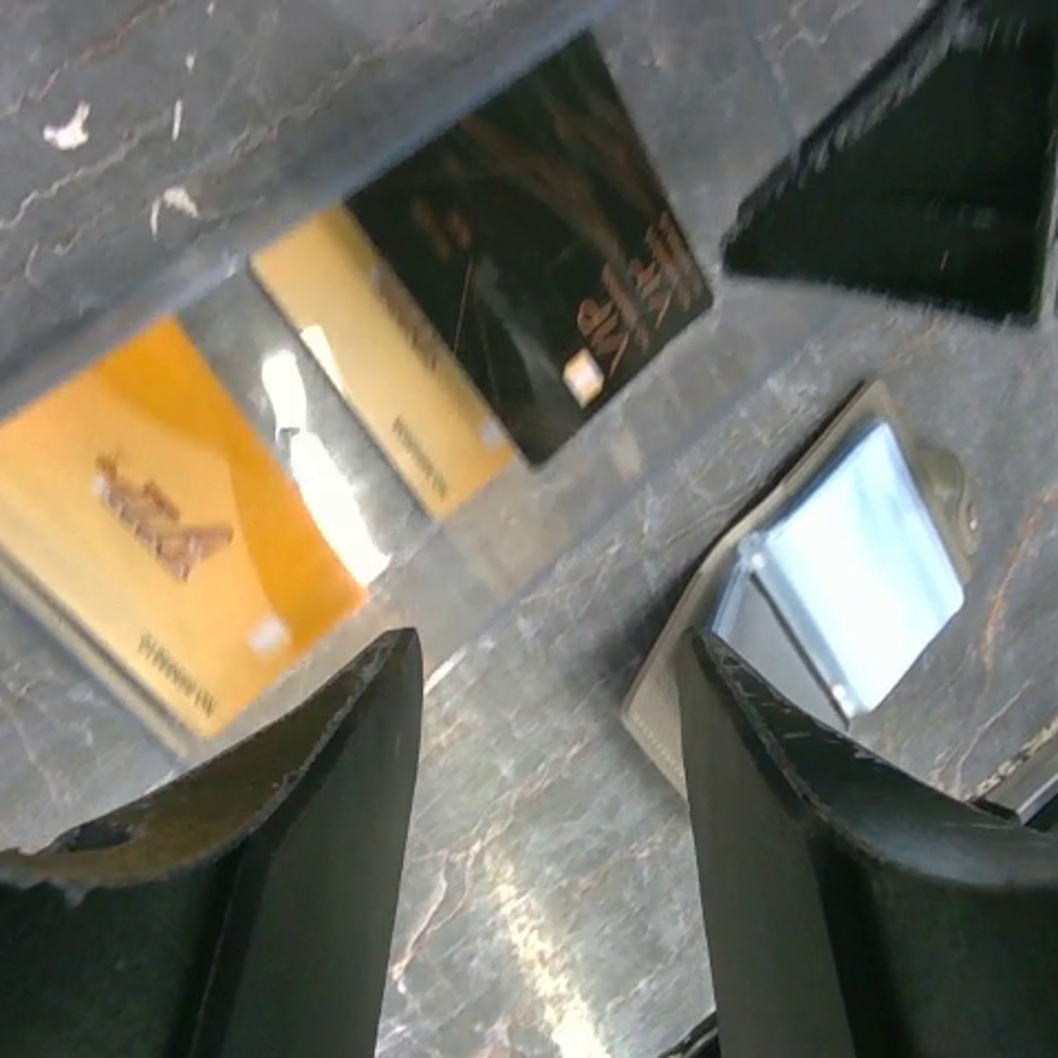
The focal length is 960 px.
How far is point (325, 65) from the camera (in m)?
0.228
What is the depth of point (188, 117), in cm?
21.4
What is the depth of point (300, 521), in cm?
23.9
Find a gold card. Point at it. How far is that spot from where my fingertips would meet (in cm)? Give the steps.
Where the fingertips would meet: at (549, 651), depth ≈ 14.9 cm
Gold card: at (128, 490), depth ≈ 21.2 cm
Ahead = object depth - fingertip depth = 21.2 - 14.9 = 6.3 cm
Right of the fingertips ≈ -9.4 cm
Down from the fingertips ≈ -2.8 cm
Straight-line distance = sqrt(ahead^2 + right^2 + down^2) = sqrt(6.3^2 + (-9.4)^2 + (-2.8)^2) = 11.7 cm
